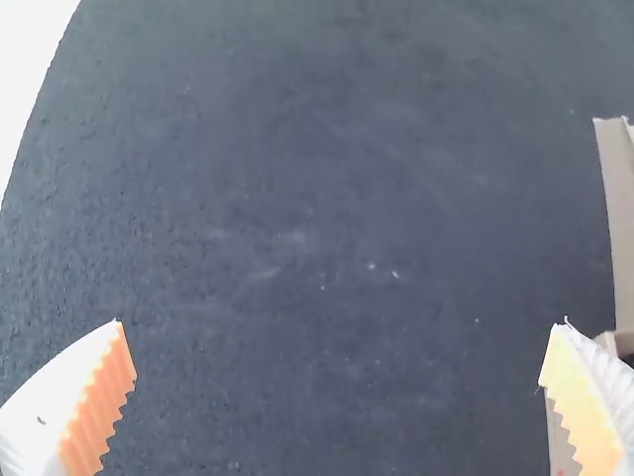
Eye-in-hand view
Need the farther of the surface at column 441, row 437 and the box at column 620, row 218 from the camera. It's the surface at column 441, row 437.
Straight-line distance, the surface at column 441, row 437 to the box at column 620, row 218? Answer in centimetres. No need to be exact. About 17 centimetres, straight-line.
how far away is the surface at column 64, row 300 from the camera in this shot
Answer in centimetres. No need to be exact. I'd say 33 centimetres.
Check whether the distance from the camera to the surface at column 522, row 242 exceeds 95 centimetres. no
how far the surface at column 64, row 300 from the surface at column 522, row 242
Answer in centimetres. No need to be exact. About 33 centimetres, straight-line.
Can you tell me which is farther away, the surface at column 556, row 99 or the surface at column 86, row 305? My answer is the surface at column 556, row 99.
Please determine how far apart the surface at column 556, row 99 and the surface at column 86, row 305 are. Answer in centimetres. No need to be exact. Around 43 centimetres.
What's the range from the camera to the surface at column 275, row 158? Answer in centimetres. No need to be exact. The surface at column 275, row 158 sits about 39 centimetres away.
